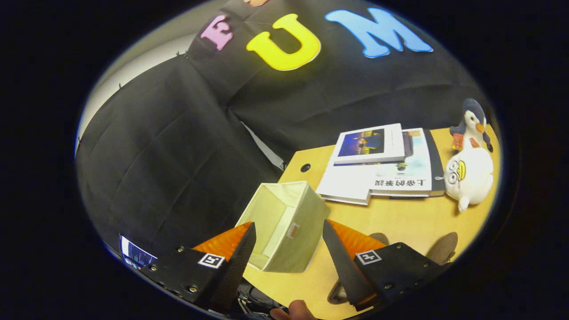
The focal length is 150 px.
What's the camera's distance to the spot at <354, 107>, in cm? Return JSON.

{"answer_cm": 55.0}

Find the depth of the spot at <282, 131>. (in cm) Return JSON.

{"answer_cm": 87.8}

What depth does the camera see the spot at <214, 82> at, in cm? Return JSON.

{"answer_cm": 75.4}

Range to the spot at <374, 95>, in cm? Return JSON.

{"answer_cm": 45.2}

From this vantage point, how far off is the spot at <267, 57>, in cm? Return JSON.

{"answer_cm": 48.7}

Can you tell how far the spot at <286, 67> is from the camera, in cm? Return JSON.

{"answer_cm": 51.6}

